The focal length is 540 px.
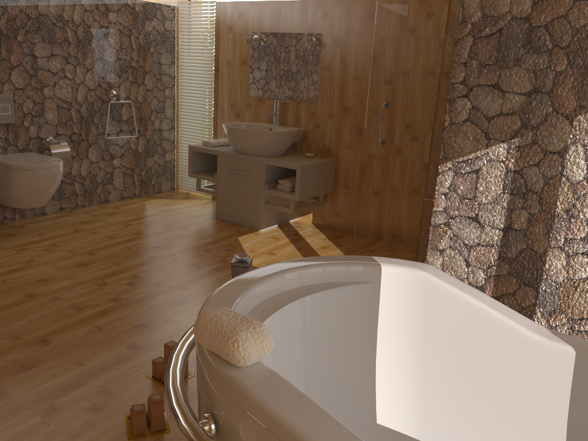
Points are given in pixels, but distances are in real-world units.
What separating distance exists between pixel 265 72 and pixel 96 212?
181cm

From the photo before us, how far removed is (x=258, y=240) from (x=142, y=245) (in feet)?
2.70

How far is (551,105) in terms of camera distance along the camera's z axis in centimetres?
222

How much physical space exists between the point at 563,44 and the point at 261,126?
2689mm

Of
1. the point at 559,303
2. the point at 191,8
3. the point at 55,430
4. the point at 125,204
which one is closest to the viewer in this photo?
the point at 55,430

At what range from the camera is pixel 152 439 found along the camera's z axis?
1.82 metres

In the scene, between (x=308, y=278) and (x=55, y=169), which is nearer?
(x=308, y=278)

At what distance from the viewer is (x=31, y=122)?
13.2ft

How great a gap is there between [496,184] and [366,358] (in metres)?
1.17

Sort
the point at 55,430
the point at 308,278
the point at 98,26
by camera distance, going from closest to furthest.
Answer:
the point at 308,278 → the point at 55,430 → the point at 98,26

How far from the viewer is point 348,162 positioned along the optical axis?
423cm

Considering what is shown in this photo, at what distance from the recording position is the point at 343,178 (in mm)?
4281

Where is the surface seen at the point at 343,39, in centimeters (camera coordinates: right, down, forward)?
(37, -136, 406)

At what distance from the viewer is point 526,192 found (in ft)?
7.65

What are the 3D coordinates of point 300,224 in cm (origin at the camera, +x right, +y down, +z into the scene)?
(6, 3, 448)

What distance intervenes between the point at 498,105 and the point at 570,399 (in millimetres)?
1363

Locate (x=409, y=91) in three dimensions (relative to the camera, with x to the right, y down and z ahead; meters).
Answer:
(0.69, -0.77, 3.24)

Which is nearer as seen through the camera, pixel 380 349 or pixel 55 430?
pixel 380 349

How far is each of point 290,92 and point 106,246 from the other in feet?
6.23

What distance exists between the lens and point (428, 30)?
317cm

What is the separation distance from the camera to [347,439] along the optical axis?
35.1 inches

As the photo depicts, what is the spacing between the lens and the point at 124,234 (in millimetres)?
3928

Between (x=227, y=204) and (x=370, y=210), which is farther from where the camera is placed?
(x=227, y=204)
